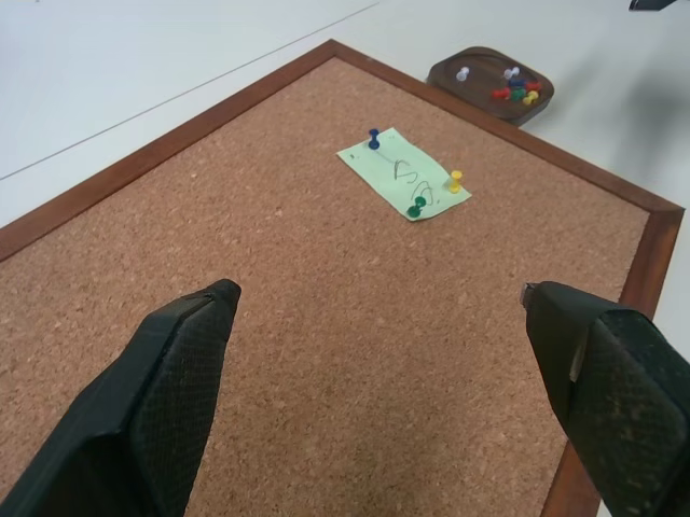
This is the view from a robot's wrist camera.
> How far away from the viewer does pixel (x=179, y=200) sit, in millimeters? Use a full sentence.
The depth of pixel (x=179, y=200) is 236 millimeters.
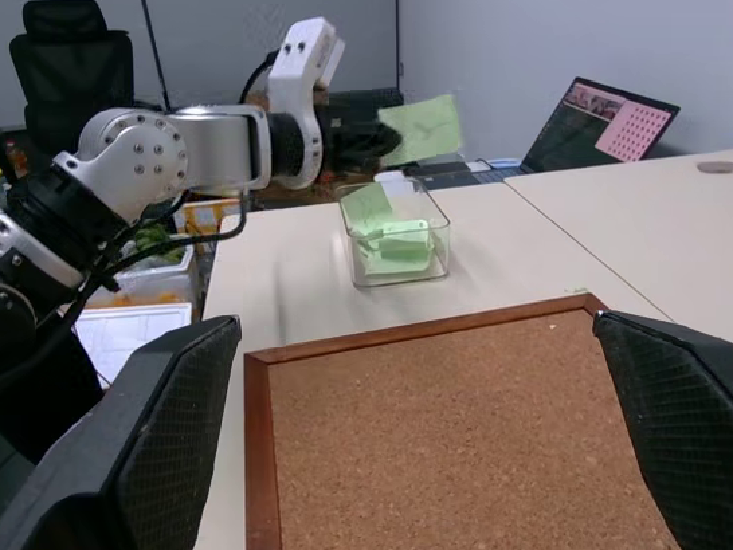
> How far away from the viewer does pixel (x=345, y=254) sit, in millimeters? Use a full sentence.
The depth of pixel (x=345, y=254) is 562 millimeters.
